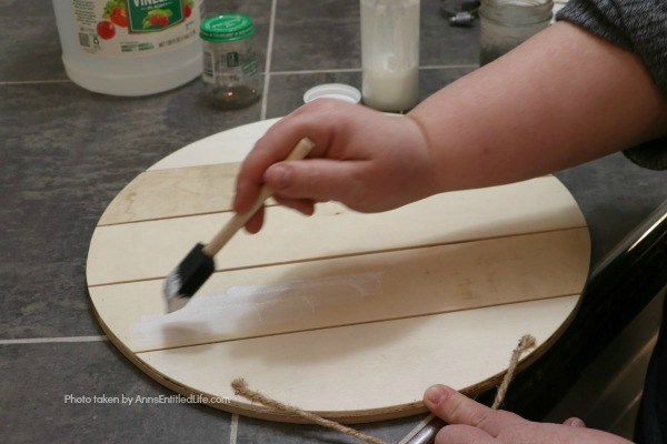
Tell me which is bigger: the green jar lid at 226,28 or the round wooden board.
the round wooden board

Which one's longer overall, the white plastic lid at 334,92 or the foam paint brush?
the foam paint brush

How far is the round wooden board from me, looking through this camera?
87.4 cm

